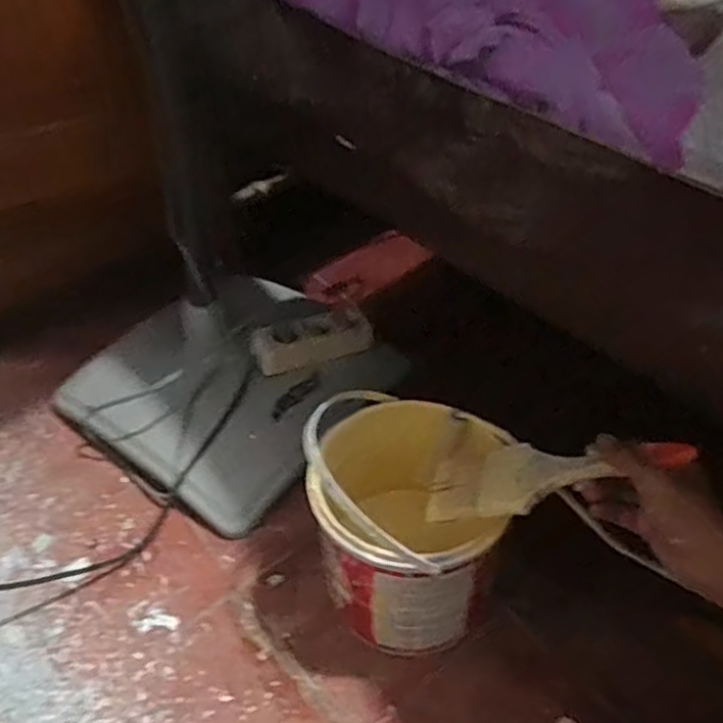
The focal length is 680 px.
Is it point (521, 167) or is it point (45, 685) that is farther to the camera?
point (45, 685)

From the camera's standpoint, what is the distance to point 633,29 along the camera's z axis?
353 millimetres

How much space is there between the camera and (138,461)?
2.614 ft

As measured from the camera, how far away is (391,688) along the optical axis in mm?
648

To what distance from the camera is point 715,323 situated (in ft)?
1.453

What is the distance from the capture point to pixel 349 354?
2.822 feet

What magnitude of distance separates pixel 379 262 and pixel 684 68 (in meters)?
0.751

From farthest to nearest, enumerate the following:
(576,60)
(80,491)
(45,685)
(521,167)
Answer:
(80,491), (45,685), (521,167), (576,60)

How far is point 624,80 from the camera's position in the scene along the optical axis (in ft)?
1.223

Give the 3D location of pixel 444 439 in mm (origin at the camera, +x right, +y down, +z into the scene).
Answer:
(81, 76, 656)

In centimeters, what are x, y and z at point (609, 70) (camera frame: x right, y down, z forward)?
(13.8, -16.2, 37.6)

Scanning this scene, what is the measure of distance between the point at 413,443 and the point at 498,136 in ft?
0.981

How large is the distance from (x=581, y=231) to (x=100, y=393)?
647mm

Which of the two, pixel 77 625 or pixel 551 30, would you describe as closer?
pixel 551 30

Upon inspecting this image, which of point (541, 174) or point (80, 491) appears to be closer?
point (541, 174)

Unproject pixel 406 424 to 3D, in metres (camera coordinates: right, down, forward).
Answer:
(0.045, 0.062, 0.663)

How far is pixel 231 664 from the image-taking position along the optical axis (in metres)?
0.664

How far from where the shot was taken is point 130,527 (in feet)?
2.533

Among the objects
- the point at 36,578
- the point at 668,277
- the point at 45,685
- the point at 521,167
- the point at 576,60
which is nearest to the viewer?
the point at 576,60

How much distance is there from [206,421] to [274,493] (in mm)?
121

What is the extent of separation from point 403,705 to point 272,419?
34.9 centimetres

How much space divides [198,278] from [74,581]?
0.368m

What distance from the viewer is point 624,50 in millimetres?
363
